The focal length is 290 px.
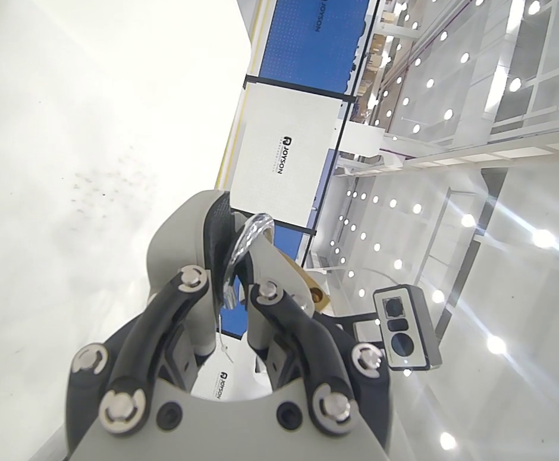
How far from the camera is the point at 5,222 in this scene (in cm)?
15.5

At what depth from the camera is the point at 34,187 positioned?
16.8 centimetres

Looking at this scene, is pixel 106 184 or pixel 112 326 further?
pixel 112 326

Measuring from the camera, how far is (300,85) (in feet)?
9.29

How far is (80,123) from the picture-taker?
0.624 ft

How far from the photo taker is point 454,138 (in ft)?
29.47

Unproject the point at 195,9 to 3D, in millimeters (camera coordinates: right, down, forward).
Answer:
(-94, -254, 300)

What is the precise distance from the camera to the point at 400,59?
31.026 ft

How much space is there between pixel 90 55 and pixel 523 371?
9.54 m

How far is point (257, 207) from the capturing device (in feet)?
10.37

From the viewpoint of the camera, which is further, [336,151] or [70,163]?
[336,151]

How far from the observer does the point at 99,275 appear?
0.923 ft

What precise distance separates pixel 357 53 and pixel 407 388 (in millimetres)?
8824

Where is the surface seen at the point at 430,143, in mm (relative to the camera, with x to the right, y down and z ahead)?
(4684, -2733, 9365)

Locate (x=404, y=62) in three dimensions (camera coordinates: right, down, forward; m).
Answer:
(4.072, -5.467, 9.456)

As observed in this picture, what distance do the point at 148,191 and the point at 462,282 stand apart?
10.72 meters

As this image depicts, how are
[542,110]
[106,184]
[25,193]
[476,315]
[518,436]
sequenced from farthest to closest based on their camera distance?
[476,315], [542,110], [518,436], [106,184], [25,193]

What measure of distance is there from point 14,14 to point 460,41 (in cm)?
1142.0

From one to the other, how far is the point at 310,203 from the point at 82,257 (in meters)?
2.93

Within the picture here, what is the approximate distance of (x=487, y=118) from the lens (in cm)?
864.1

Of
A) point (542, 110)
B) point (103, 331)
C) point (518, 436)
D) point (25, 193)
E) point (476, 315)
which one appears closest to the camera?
point (25, 193)

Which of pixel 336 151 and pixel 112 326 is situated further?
pixel 336 151

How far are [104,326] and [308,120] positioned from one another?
289.9cm
